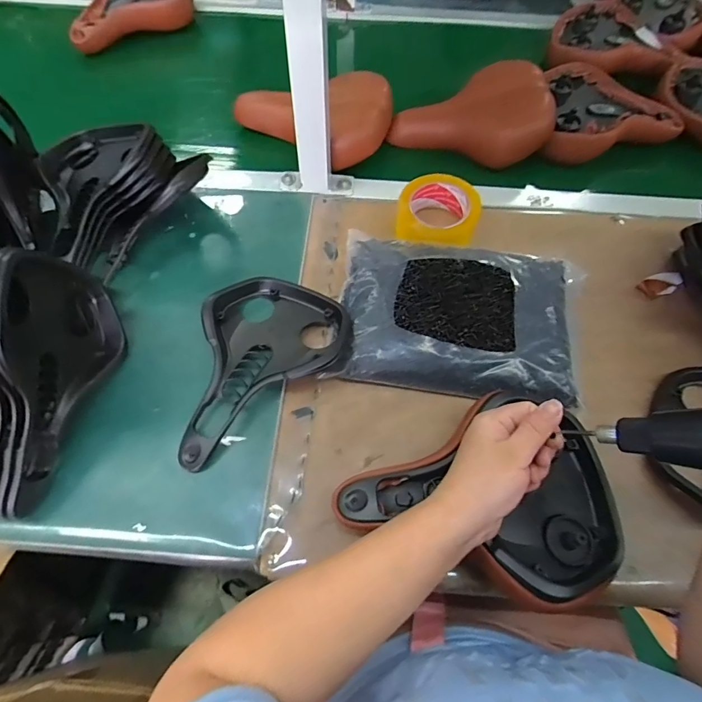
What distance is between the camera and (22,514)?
0.429m

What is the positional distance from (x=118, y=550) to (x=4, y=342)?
8.65 inches

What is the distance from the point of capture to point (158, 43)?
87.8cm

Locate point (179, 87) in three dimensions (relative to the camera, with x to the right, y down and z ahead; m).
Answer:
(-0.375, -0.576, 0.948)

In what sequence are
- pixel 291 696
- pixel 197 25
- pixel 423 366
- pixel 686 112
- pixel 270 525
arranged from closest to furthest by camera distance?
1. pixel 291 696
2. pixel 270 525
3. pixel 423 366
4. pixel 686 112
5. pixel 197 25

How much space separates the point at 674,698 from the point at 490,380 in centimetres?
28.9

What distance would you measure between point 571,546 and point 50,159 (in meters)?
0.756

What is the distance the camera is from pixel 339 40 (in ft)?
2.917

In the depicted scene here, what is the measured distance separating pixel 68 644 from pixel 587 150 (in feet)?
4.680

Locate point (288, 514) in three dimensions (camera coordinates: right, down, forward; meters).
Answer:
(-0.064, 0.165, 0.438)

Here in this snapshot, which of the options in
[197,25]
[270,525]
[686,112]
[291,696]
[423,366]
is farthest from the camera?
[197,25]

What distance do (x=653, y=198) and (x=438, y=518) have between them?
0.623 m

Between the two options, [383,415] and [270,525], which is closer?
[270,525]

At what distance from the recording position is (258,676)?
0.275m

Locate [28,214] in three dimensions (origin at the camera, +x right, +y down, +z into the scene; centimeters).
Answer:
(-39.4, -16.6, 53.0)

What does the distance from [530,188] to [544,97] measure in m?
0.139

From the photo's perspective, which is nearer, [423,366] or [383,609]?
[383,609]

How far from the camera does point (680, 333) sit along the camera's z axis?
0.537 meters

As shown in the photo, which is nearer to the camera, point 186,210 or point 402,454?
point 402,454

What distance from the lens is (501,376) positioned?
474 mm

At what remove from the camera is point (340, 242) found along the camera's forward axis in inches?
23.50

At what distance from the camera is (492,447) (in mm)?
327

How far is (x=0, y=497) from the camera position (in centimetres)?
40.6
